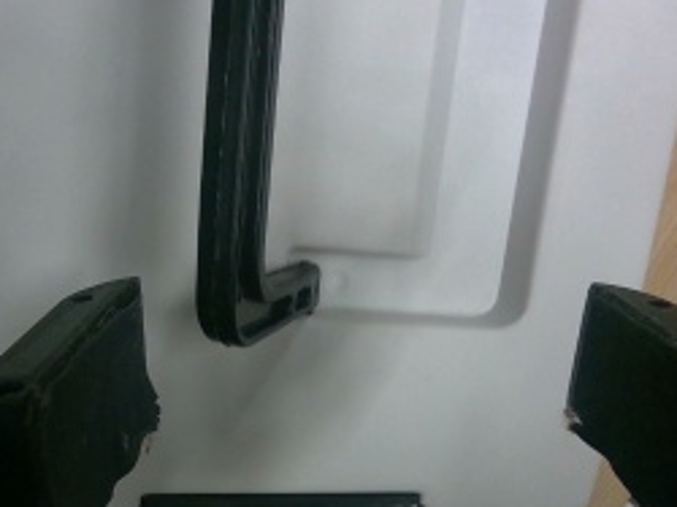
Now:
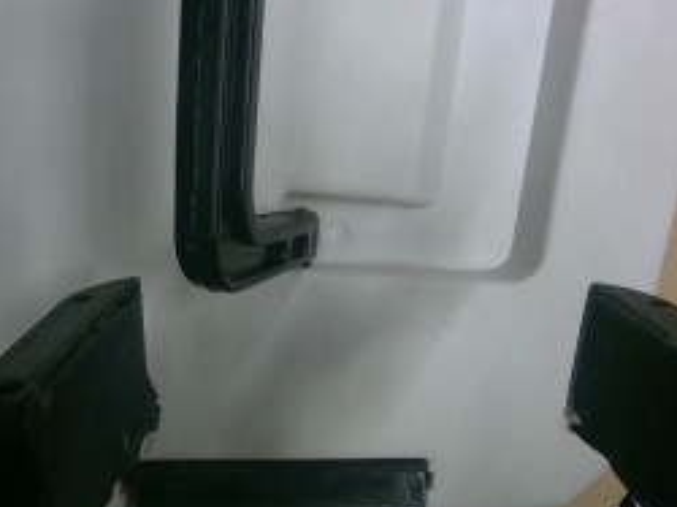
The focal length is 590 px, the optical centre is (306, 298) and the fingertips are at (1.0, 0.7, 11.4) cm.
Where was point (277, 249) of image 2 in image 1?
[283, 303]
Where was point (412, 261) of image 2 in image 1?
[407, 308]
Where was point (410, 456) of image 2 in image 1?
[404, 490]
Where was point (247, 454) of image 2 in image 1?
[251, 488]
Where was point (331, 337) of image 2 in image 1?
[331, 379]
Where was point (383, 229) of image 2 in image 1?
[379, 280]
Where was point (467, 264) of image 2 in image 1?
[458, 310]
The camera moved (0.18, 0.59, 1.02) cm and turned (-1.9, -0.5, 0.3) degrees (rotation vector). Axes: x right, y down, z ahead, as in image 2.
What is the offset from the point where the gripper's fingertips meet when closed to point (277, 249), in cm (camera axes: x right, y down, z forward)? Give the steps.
Match in image 1: (283, 303)
Lens distortion: small
With the camera's turn undone = (283, 303) rotated by (1.9, 0.5, -0.3) degrees = (288, 284)
Shift in y = 284 − 249 = 35 px
Pixels from centre = 284 − 298 = -14 px
Depth = (focal length × move down − pixels from centre × move ahead) / shift = (590 × 0.59 − (-14) × 1.02) / 35 = (348.1 − (-14.28)) / 35 = 362.38 / 35 = 10.4 cm
Right of the camera = (x − centre x) × depth / focal length = (277 − 306) × 10.4 / 590 = -0.5 cm
Down from the camera = (y − centre y) × depth / focal length = (249 − 298) × 10.4 / 590 = -0.9 cm
Offset = (right, down, depth) − fingertips = (-0.5, -0.9, 10.4) − (1.0, 0.7, 11.4) = (-1.5, -1.6, -1.0) cm
Between the fingers? no
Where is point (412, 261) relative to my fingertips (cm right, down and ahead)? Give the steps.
Match in image 1: (407, 308)
Lens distortion: small
With the camera's turn undone = (407, 308) rotated by (1.9, 0.5, -0.3) degrees = (412, 288)
Shift in y = 288 − 261 = 27 px
Pixels from centre = 288 − 298 = -10 px
Depth = (focal length × move down − pixels from centre × move ahead) / shift = (590 × 0.59 − (-10) × 1.02) / 27 = (348.1 − (-10.2)) / 27 = 358.3 / 27 = 13.3 cm
Right of the camera = (x − centre x) × depth / focal length = (412 − 306) × 13.3 / 590 = 2.4 cm
Down from the camera = (y − centre y) × depth / focal length = (261 − 298) × 13.3 / 590 = -0.8 cm
Offset = (right, down, depth) − fingertips = (2.4, -0.8, 13.3) − (1.0, 0.7, 11.4) = (1.4, -1.5, 1.9) cm
Between the fingers? no
